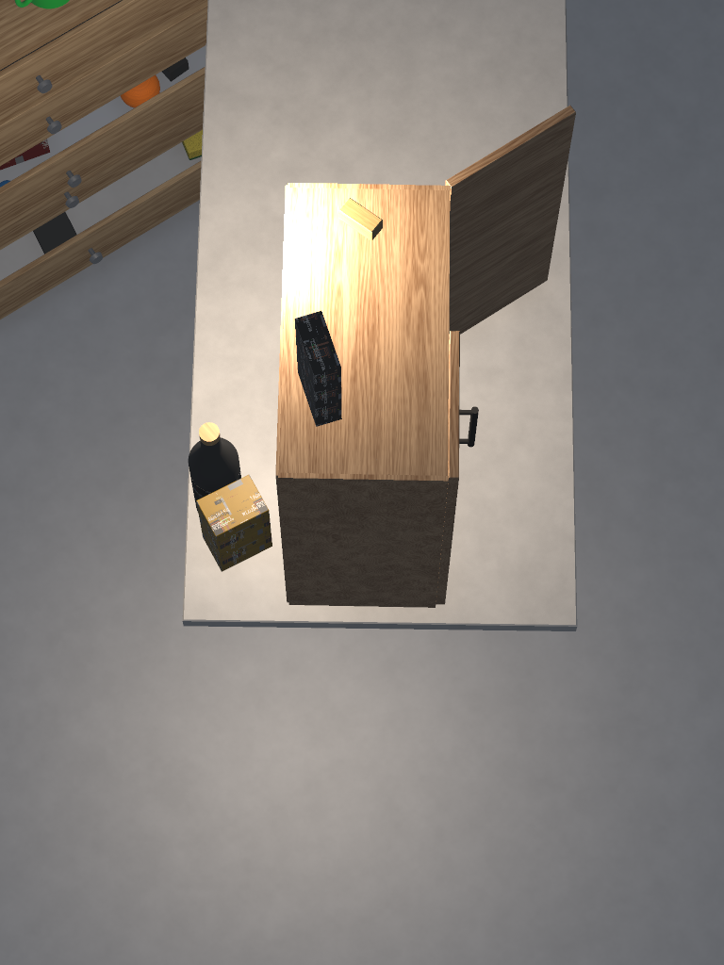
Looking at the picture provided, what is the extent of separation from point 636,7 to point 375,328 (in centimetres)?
206.9

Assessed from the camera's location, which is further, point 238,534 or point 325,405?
point 238,534

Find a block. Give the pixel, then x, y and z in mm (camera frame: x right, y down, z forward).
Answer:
[360,219], at (-2, -361, 3350)

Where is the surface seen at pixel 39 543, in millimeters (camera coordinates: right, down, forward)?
(-625, 118, 4732)

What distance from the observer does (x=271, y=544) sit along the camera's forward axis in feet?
12.446

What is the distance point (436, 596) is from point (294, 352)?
0.587 meters

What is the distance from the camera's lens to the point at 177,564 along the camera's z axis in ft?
15.476

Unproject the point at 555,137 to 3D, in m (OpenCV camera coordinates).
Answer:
(0.275, -0.491, 3.473)

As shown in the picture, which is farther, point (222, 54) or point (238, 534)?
point (222, 54)

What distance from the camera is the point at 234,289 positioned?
3.958 meters

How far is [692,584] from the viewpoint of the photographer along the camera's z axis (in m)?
4.705

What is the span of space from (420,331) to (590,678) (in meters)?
1.481

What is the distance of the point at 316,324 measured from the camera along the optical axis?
123.17 inches

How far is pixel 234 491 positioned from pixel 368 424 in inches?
17.35

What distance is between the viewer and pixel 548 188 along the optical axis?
362.1 centimetres

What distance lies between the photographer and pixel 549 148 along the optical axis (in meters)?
3.494

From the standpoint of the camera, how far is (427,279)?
3.350m

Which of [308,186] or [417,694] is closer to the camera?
[308,186]
